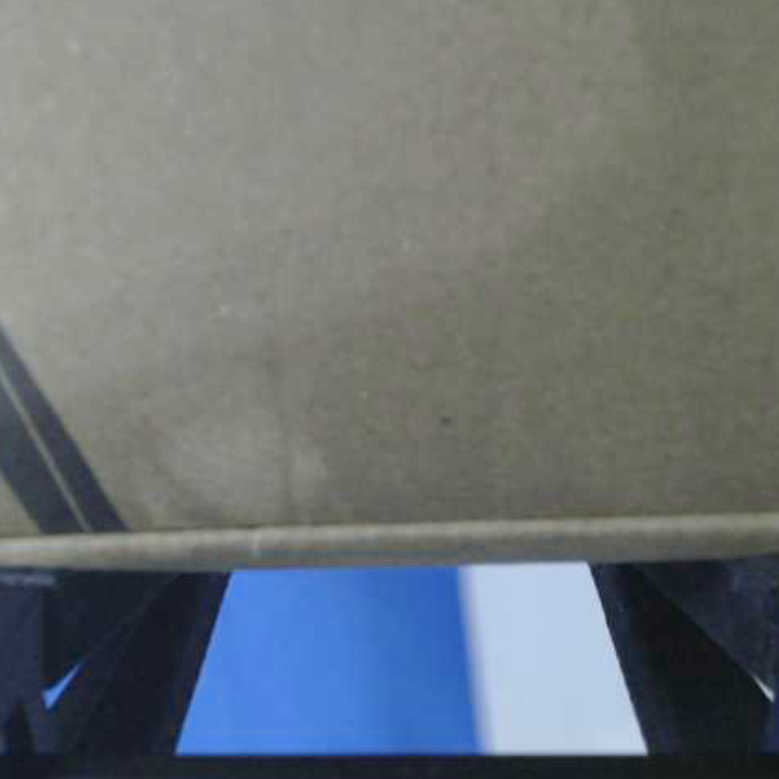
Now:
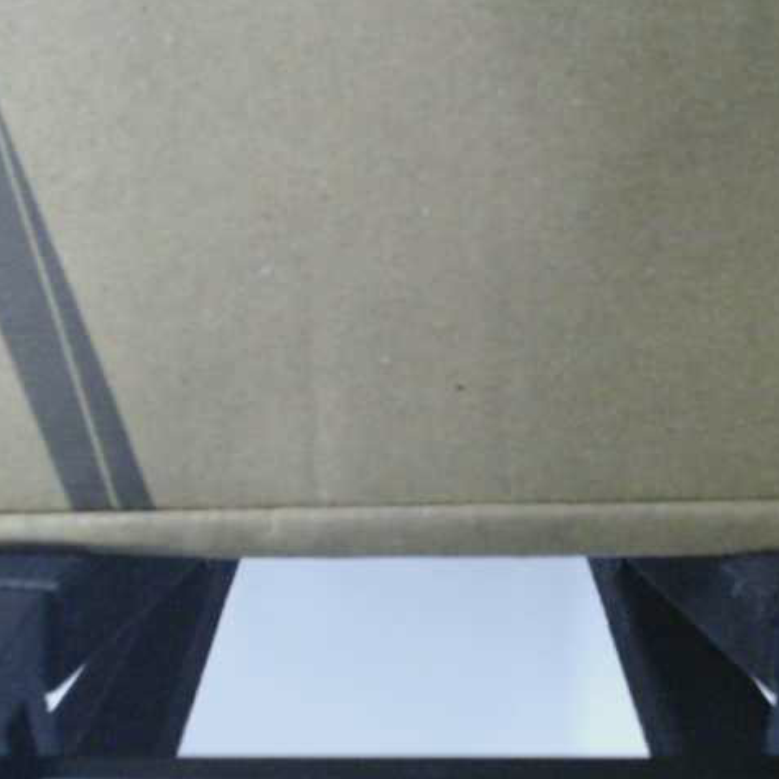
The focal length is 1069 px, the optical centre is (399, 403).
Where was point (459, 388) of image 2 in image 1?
moved
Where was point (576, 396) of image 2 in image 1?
moved
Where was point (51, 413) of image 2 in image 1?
moved
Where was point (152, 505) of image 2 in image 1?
moved
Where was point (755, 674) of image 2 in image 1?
on the gripper
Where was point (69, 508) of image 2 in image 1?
moved
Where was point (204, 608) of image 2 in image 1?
on the gripper
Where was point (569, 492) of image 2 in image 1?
moved
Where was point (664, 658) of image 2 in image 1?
on the gripper
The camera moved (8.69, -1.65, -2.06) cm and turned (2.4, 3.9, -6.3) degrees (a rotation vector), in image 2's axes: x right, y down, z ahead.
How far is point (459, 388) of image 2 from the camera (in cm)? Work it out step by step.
Match in image 1: it moved, so can't triangulate
Estimated depth ≈ 8.9 cm
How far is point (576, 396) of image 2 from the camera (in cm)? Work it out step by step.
Match in image 1: it moved, so can't triangulate
Estimated depth ≈ 8.8 cm
